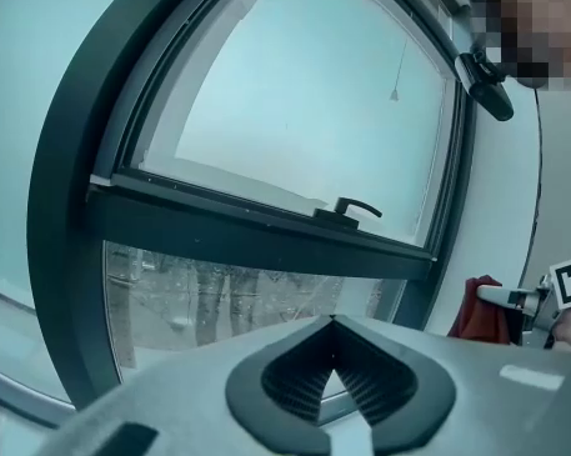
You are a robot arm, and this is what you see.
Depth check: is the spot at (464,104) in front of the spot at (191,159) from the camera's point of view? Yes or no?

No

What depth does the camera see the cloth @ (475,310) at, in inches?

8.0 in

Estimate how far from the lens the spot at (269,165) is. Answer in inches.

14.2 in

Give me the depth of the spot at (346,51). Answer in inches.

13.7 in

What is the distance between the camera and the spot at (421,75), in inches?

17.1 in

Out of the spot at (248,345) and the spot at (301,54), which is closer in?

The spot at (248,345)

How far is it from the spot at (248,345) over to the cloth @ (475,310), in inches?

14.2 in

